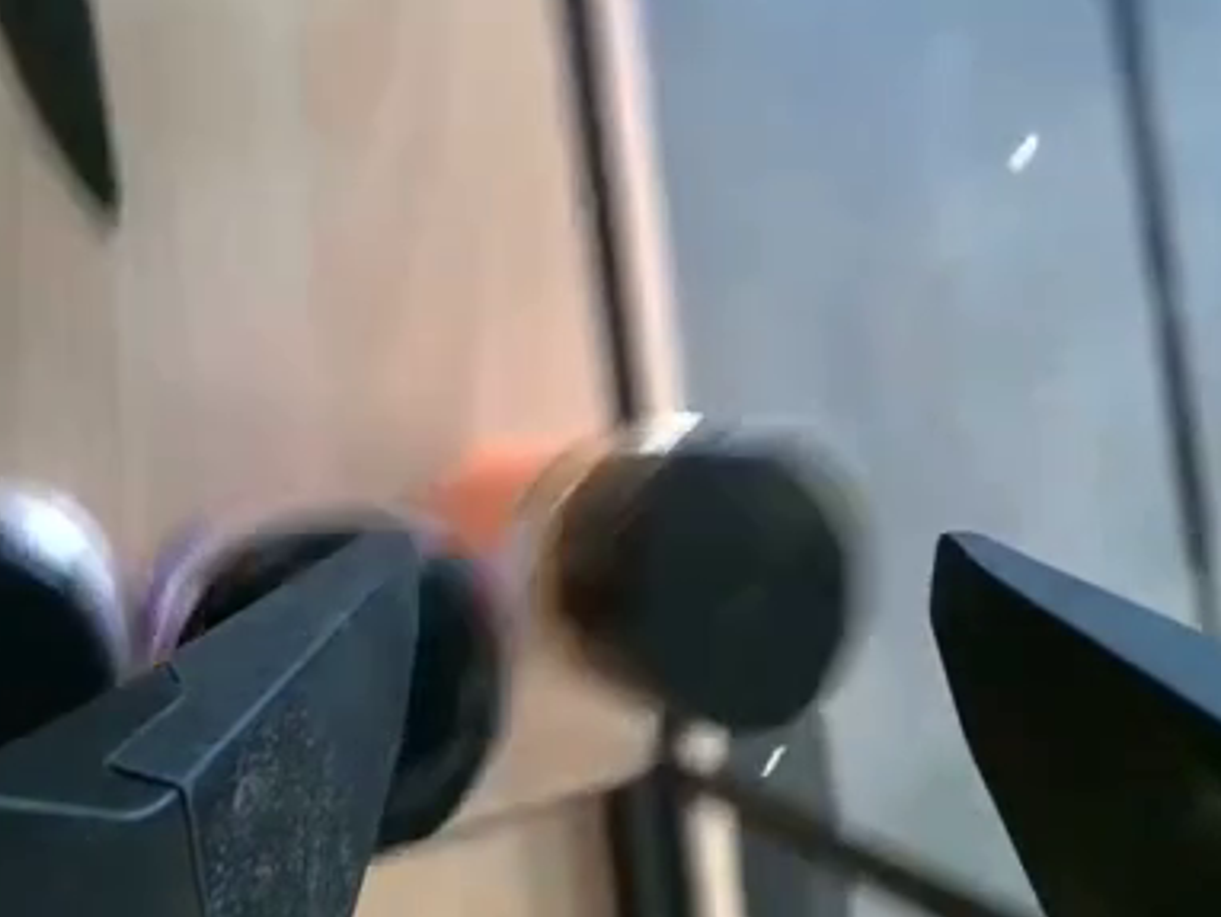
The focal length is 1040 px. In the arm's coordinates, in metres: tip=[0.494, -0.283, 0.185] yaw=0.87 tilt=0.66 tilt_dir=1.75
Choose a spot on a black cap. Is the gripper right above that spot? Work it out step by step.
Black cap: at (701, 551)
Where the gripper would land: (356, 548)
Gap right in the image ~ 0.022 m
Gap up in the image ~ 0.002 m
Image right, in the arm's axes = (cos(yaw), sin(yaw)) = (cos(0.87), sin(0.87)) = (0.645, 0.764)
Image up, in the arm's axes = (-sin(yaw), cos(yaw)) = (-0.764, 0.645)
Move = gap right * image right + gap up * image up = 0.022 * (0.645, 0.764) + 0.002 * (-0.764, 0.645) = (0.013, 0.018) m
New position = tip + move = (0.494, -0.283) + (0.013, 0.018) = (0.507, -0.265) m
Distance to move = sqrt(0.013**2 + 0.018**2) = 0.022 m
Lined up (within 0.02 m)? 0.022 >= 0.02, so no
